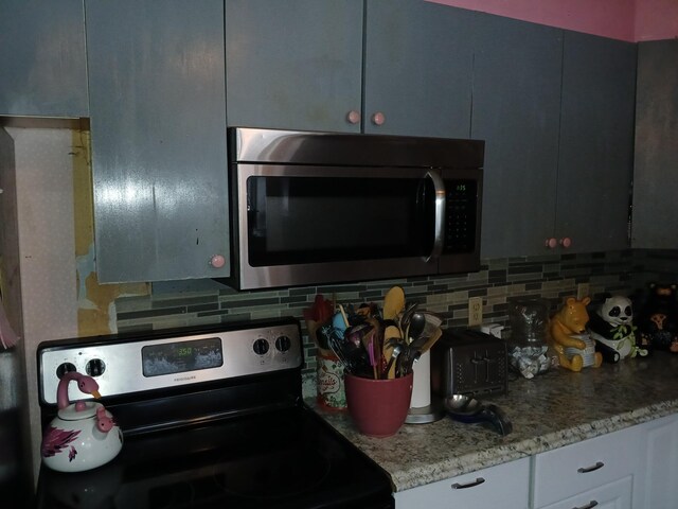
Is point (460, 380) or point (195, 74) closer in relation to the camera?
point (195, 74)

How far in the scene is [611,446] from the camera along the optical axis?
1.56 metres

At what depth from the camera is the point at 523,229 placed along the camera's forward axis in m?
1.71

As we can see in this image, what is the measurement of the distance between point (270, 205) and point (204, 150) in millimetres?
192

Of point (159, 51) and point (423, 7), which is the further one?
point (423, 7)

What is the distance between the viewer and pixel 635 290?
241 cm

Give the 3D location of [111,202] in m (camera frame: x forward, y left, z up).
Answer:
(1.18, 0.49, 0.11)

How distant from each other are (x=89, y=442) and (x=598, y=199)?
1671 millimetres

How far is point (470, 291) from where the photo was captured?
79.4 inches

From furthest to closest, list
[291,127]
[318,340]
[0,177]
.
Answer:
[318,340] → [291,127] → [0,177]

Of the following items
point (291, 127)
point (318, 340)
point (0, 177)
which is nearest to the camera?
point (0, 177)

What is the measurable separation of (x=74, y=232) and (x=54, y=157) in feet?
0.64

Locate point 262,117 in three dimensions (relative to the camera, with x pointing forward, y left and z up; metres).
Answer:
(1.30, 0.18, 0.32)

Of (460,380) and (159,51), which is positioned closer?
(159,51)

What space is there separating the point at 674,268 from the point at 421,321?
148 centimetres

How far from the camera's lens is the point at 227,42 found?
4.09 ft

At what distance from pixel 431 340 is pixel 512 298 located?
76 centimetres

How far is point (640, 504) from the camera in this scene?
65.2 inches

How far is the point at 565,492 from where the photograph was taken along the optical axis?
1491 mm

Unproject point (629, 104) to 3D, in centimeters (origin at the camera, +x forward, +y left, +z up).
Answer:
(190, -100, 52)

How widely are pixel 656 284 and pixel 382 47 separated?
1532mm

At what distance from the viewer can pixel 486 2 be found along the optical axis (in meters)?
1.76

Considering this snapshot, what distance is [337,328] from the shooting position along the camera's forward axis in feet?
4.65
